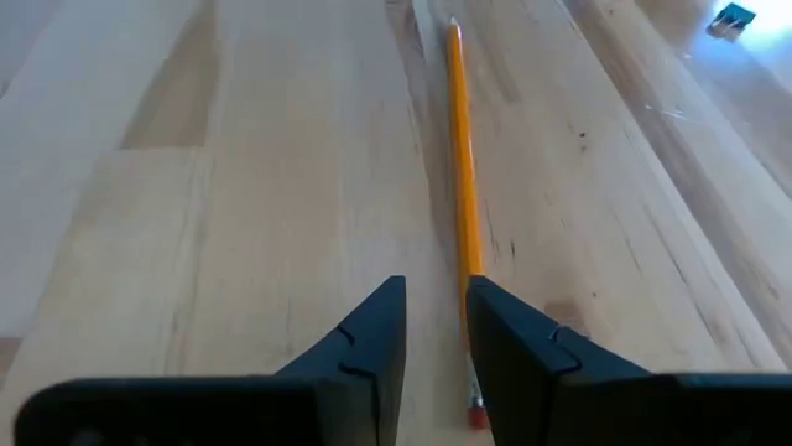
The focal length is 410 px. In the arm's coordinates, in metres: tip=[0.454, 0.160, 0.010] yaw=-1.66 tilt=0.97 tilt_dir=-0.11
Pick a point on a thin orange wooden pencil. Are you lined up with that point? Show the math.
Thin orange wooden pencil: at (468, 242)
Where the gripper would land if lowered vertically: (437, 315)
Offset right in the image ≈ 0.012 m
Offset up in the image ≈ 0.026 m
Image right, in the arm's axes = (cos(yaw), sin(yaw)) = (cos(-1.66), sin(-1.66)) = (-0.089, -0.996)
Image up, in the arm's axes = (-sin(yaw), cos(yaw)) = (0.996, -0.089)
Move = offset right × image right + offset up × image up = 0.012 × (-0.089, -0.996) + 0.026 × (0.996, -0.089) = (0.025, -0.014) m
Goal = tip + move = (0.454, 0.160) + (0.025, -0.014) = (0.479, 0.146) m
Distance to move = √(0.025² + (-0.014)²) = 0.029 m
Lined up (within 0.02 m)? 0.029 ≥ 0.02, so no
